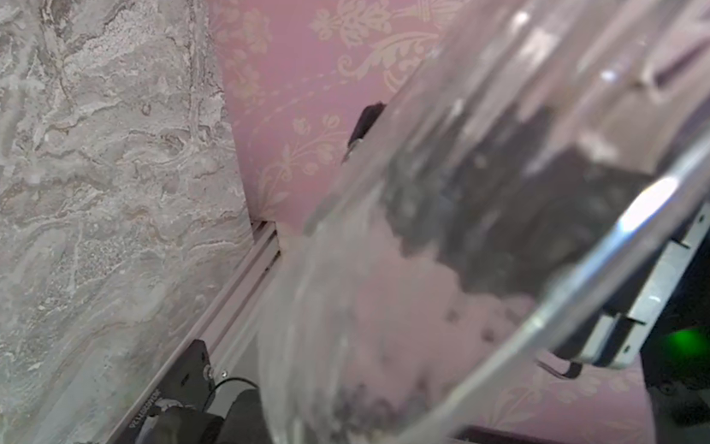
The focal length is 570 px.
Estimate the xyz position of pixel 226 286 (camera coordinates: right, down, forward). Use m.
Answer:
(-0.152, 0.066, 0.664)

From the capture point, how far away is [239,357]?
70.2cm

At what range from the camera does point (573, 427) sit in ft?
2.64

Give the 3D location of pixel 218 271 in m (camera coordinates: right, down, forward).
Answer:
(-0.157, 0.050, 0.649)

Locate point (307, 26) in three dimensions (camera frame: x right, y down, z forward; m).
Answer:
(-0.057, -0.216, 0.655)

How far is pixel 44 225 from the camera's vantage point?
15.86 inches

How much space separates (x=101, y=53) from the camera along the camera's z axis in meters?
0.45

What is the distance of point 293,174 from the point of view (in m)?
0.75

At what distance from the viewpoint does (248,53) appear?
69.0 centimetres

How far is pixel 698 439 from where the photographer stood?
300mm

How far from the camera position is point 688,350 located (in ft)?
0.98

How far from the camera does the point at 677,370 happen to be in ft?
0.98
